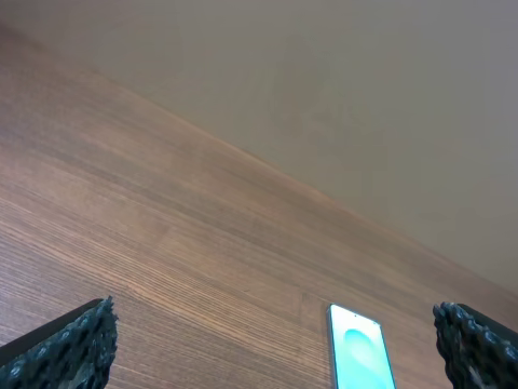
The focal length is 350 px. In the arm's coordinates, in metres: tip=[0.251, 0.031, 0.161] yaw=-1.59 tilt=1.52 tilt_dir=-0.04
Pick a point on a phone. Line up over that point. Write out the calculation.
Phone: at (360, 362)
Where the gripper would land: below the picture
Error right in the picture ≈ 0.182 m
Error up in the picture ≈ 0.156 m
Picture right, in the arm's axes = (cos(yaw), sin(yaw)) = (cos(-1.59), sin(-1.59)) = (-0.019, -1.000)
Picture up, in the arm's axes = (-sin(yaw), cos(yaw)) = (1.000, -0.019)
Move = error right * picture right + error up * picture up = 0.182 * (-0.019, -1.000) + 0.156 * (1.000, -0.019) = (0.153, -0.185) m
Goal = tip + move = (0.251, 0.031) + (0.153, -0.185) = (0.404, -0.154) m
Distance to move = sqrt(0.153^2 + (-0.185)^2) = 0.240 m
Lined up to begin with (within 0.02 m)? 0.240 >= 0.02, so no
